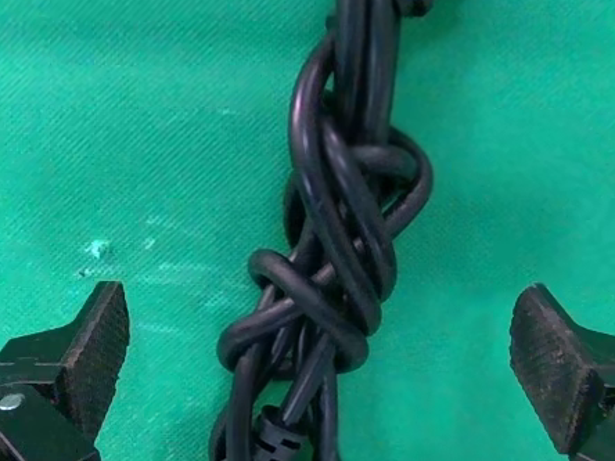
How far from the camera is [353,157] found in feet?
0.458

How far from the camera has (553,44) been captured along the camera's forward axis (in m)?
0.168

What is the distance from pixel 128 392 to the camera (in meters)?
0.178

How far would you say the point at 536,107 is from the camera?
0.557 ft

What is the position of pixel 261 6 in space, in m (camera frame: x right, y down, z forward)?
(-0.012, -0.059, 0.162)

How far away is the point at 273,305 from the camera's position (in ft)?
0.487

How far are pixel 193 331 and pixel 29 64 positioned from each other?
0.087 meters

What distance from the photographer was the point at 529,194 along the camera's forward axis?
174 mm

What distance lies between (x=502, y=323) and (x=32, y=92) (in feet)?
0.489

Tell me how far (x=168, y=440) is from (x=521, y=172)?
131 mm

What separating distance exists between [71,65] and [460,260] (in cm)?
12.1

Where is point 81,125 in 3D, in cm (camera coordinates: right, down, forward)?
(-6.3, -2.9, 16.6)

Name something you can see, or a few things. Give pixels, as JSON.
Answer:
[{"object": "knotted black power cord", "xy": [334, 238]}]

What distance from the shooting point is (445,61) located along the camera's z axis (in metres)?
0.167

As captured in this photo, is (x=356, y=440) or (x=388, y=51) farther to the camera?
(x=356, y=440)

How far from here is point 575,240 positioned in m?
0.176
